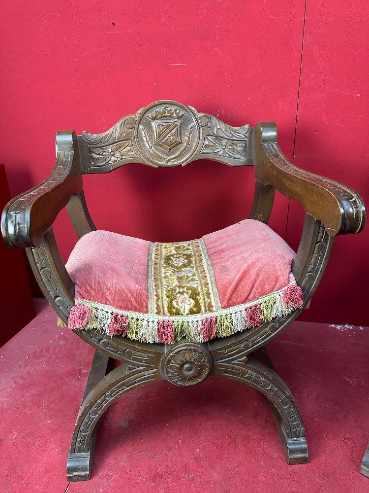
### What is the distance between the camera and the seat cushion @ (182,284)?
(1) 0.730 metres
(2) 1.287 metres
2

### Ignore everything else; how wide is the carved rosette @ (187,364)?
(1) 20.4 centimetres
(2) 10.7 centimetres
2

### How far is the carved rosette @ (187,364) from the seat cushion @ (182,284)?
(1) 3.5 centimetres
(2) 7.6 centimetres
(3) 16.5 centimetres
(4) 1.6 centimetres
3

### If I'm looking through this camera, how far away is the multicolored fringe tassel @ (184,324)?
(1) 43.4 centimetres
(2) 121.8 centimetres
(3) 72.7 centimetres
2

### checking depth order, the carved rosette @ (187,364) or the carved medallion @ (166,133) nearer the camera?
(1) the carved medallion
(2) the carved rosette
2

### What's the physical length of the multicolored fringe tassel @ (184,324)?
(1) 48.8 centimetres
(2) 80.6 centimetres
1

